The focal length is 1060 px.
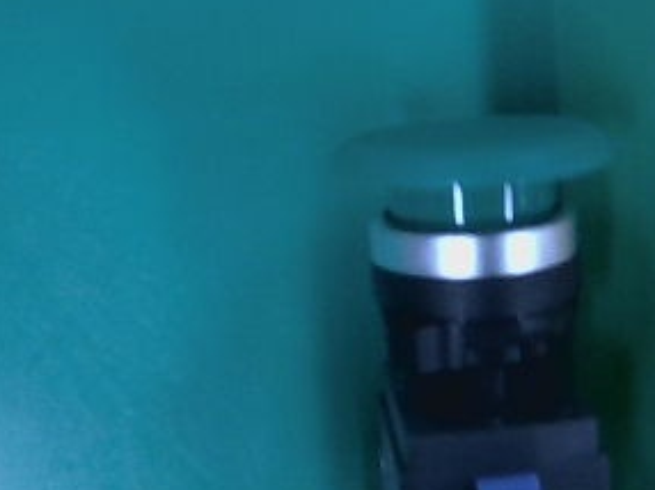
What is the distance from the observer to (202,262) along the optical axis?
17.7cm

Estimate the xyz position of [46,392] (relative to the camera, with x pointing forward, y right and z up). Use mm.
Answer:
(178, -46, -24)

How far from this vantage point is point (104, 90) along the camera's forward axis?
17.6 cm

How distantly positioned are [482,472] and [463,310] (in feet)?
0.07

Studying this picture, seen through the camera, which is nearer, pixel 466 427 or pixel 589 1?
pixel 466 427

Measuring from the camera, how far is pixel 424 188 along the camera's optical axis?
0.14m

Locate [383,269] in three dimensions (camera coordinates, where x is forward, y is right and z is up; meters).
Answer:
(0.149, 0.008, -0.003)

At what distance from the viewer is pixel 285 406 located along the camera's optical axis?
178 millimetres

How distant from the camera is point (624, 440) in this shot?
0.17 meters

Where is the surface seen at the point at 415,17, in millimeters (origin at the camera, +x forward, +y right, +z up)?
(175, 15, 38)

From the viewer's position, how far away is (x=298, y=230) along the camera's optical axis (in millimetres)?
177

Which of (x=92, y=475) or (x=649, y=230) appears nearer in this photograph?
(x=649, y=230)

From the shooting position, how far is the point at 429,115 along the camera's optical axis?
0.18 metres

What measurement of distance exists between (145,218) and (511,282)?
0.215 feet

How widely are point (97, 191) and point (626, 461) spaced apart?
0.316 ft

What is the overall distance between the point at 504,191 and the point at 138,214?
0.07 meters

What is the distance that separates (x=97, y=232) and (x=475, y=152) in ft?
0.23

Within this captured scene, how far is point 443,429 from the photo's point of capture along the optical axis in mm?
144

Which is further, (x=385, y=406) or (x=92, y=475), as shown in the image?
(x=92, y=475)

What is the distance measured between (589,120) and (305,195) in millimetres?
48

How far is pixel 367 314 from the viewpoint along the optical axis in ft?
0.58
